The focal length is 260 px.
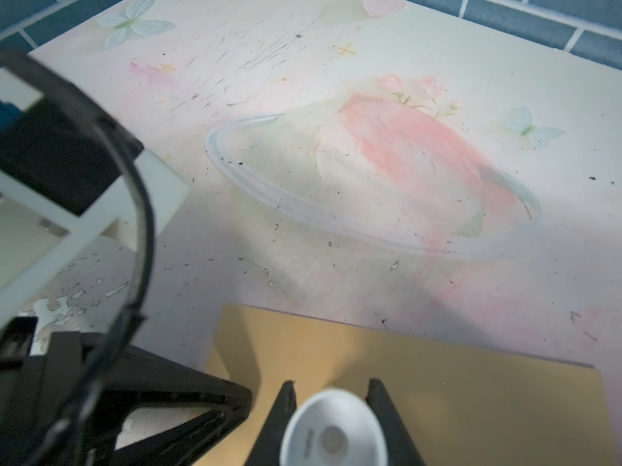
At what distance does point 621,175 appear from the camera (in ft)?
0.605

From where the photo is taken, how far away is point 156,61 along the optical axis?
0.321 metres

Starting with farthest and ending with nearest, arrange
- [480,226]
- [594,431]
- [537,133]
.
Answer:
[537,133], [480,226], [594,431]

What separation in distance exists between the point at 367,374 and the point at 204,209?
0.538 ft

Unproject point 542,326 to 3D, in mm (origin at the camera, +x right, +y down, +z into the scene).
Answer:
(139, 52, 146)

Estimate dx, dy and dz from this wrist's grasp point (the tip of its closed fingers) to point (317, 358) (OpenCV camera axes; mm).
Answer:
(-2, 16, 62)

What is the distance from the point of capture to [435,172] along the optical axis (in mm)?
206

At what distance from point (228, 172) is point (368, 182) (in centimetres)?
11.8

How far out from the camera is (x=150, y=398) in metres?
0.100

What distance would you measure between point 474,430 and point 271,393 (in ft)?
0.364

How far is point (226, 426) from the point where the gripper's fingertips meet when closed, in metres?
0.074

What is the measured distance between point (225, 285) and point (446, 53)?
0.987 ft

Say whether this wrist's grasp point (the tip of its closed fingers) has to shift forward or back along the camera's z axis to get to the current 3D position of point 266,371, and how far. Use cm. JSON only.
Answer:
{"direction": "forward", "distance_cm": 6.3}

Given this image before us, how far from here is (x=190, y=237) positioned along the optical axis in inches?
8.08

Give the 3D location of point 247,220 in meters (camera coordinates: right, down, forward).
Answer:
(-0.048, -0.008, 0.206)

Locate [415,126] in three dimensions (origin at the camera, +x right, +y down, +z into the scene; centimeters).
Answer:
(9.3, -8.7, 23.0)

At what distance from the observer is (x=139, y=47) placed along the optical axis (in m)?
0.339

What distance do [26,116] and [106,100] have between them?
27.4 cm

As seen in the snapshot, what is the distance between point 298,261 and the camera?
7.28 inches

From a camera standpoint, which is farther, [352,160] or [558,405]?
[352,160]

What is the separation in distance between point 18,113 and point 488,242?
22.6 cm

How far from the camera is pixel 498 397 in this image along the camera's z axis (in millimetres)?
133

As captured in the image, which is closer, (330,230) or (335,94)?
(330,230)

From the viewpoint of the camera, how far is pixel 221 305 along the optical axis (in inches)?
6.99

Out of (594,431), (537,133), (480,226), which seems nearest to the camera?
(594,431)

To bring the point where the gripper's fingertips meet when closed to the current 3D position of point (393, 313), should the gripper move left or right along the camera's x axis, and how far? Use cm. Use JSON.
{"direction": "right", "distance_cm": 4.7}
